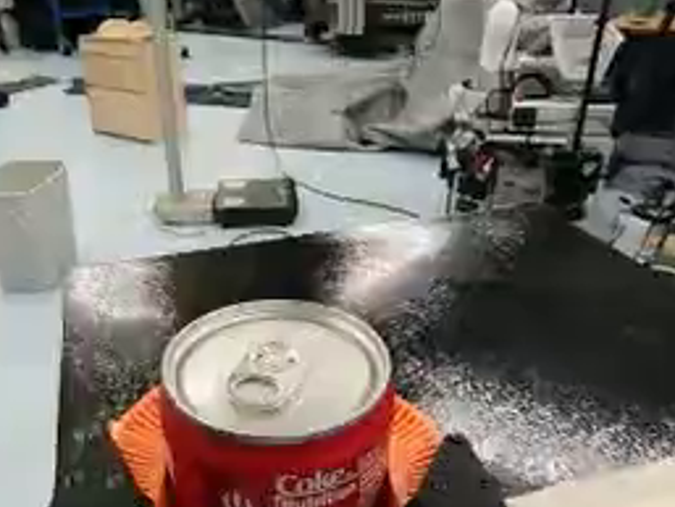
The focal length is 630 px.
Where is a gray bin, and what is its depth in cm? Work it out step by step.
Position in the image: (24, 206)
Endpoints: (14, 161), (29, 289)
Apparent span = √((29 - 14)² + (289 - 161)²) = 129 px
Real span ≈ 43.2 cm
Depth = focal length · real span / apparent span = 630 · 43.2 / 129 = 211.0 cm
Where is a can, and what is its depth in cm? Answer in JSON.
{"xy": [274, 384], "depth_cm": 14.5}
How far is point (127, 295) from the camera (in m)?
0.51
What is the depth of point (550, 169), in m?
2.30
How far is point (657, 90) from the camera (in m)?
2.75
